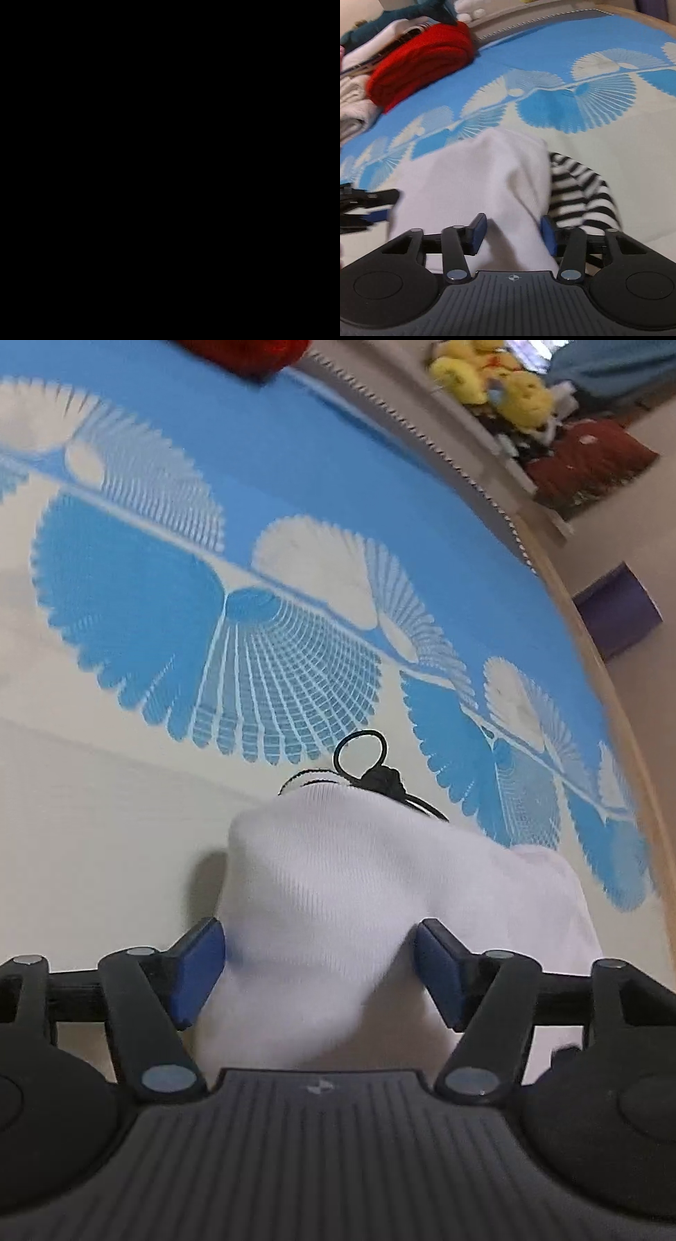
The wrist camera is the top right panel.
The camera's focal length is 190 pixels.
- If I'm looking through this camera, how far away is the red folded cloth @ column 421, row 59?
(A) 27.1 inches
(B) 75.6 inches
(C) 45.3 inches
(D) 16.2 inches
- A
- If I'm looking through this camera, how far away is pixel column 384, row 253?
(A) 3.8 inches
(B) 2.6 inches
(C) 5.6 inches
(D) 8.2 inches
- B
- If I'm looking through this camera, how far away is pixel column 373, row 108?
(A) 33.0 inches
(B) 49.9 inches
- A
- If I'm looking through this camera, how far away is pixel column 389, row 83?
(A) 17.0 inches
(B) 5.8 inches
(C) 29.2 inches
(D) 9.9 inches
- C
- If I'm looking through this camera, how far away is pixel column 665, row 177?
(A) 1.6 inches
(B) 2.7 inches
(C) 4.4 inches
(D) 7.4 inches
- D
